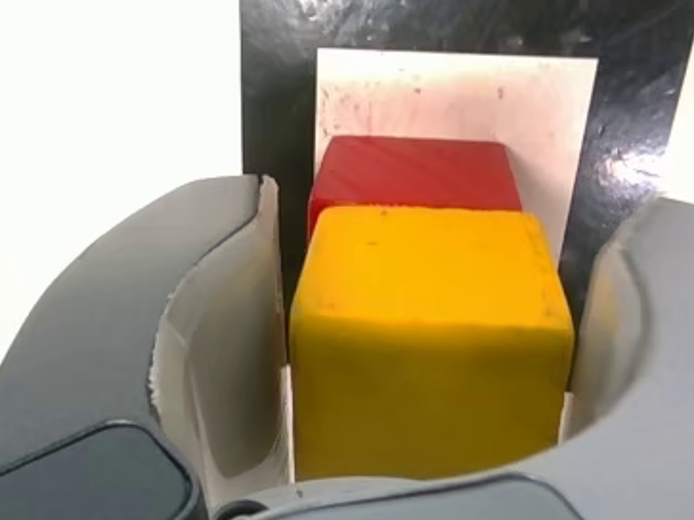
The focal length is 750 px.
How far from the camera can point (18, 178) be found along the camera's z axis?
7.59 inches

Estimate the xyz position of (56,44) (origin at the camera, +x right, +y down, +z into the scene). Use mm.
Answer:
(-71, -53, 176)

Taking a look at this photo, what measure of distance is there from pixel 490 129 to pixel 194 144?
0.235ft

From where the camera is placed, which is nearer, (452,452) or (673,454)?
(673,454)

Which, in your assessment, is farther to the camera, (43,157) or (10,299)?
(10,299)

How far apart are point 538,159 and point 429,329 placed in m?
0.09

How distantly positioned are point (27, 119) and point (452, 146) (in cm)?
10.7

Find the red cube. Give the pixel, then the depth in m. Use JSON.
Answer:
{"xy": [413, 173], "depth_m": 0.158}

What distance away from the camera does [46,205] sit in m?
0.20

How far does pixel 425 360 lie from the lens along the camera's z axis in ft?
0.36

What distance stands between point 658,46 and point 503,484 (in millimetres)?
133

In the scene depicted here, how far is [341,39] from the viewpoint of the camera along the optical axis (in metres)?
0.17

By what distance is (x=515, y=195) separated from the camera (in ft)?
0.49

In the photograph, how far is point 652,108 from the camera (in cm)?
17.2

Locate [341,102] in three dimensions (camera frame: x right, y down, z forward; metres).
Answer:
(-0.002, -0.037, 0.177)

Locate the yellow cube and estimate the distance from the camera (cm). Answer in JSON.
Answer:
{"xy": [425, 339], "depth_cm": 10.8}

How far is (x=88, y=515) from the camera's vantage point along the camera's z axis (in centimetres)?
6.4

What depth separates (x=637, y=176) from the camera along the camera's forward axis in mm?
179
